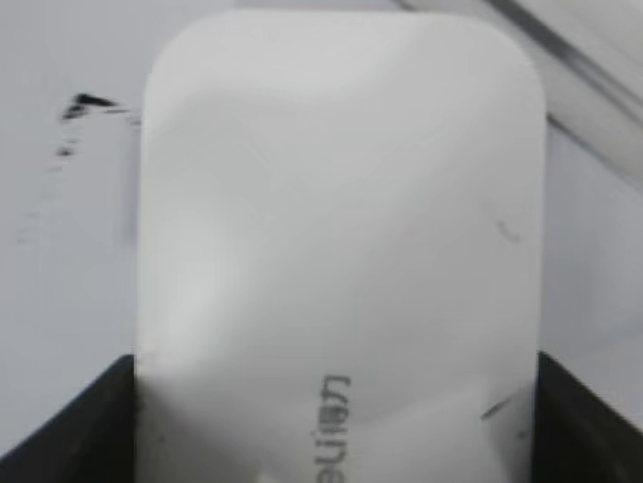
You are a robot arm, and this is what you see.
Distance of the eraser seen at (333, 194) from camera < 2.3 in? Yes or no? no
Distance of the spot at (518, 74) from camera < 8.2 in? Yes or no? yes
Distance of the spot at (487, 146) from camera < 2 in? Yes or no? no
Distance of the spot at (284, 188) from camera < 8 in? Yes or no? yes
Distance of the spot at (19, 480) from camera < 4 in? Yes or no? yes
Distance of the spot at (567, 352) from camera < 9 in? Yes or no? yes
